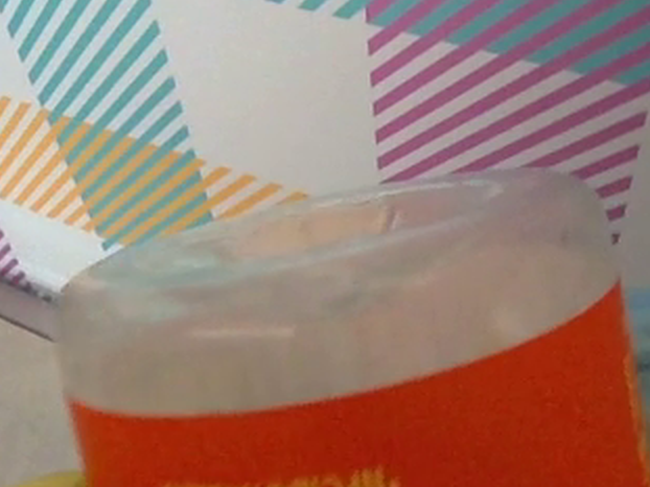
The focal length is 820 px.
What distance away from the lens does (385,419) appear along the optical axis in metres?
0.066

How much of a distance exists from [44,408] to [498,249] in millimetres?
447

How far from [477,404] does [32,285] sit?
514 millimetres

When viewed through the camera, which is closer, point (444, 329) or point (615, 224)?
point (444, 329)

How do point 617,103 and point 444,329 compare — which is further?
point 617,103

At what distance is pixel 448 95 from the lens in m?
0.253

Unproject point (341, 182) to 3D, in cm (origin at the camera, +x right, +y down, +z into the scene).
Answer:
(0.7, -2.3, 31.3)

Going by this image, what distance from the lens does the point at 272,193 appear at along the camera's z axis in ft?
1.114

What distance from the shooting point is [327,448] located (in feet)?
0.219

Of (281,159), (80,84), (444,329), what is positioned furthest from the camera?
(80,84)

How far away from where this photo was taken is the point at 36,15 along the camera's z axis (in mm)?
333

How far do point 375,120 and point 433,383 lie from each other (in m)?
0.219

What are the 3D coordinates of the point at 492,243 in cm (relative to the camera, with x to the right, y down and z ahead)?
(1.4, 0.0, 6.9)

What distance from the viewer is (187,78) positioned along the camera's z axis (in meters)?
0.313

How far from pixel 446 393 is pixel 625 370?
24 mm

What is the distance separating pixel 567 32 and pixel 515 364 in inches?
6.68

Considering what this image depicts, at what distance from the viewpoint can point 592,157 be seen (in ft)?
0.793

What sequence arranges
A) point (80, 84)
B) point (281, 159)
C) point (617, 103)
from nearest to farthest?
point (617, 103), point (281, 159), point (80, 84)

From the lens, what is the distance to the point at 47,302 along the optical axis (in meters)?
0.535

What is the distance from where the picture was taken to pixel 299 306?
0.221 ft

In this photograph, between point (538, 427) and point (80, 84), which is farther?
point (80, 84)

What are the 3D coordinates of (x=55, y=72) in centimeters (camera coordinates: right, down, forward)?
(-11.5, -7.4, 35.6)

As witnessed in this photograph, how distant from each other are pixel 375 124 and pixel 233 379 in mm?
220
